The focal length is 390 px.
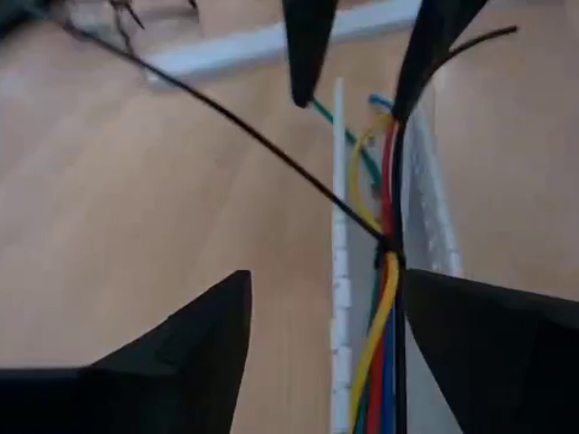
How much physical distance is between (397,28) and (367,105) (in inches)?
5.59

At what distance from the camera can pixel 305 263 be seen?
0.709 ft

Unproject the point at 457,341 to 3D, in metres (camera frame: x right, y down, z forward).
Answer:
(0.035, 0.026, 0.079)

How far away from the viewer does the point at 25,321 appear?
20.6cm

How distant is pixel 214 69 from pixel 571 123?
294 millimetres

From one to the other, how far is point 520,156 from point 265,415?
229 millimetres

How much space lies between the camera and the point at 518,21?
0.39 metres

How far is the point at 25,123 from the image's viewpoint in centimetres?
32.9

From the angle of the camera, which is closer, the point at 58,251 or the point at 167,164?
the point at 58,251

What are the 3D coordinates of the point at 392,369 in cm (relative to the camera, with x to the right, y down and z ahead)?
(4.4, 6.5, 16.4)

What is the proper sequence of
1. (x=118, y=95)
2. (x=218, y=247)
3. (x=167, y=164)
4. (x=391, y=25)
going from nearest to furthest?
(x=218, y=247) → (x=167, y=164) → (x=118, y=95) → (x=391, y=25)

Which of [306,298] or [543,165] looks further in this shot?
[543,165]

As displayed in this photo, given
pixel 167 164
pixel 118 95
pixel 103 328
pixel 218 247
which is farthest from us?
pixel 118 95

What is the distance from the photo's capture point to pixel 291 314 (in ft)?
0.65

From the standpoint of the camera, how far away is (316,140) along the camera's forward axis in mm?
286

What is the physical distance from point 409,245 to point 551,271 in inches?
2.90

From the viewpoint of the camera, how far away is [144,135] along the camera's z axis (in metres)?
0.30

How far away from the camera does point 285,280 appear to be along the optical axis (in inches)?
8.26

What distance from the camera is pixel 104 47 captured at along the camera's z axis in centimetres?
41.3

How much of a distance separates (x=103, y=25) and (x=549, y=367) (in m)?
0.50

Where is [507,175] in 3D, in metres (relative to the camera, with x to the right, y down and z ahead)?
(0.141, -0.027, 0.249)

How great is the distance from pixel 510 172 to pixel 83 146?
30.8 cm
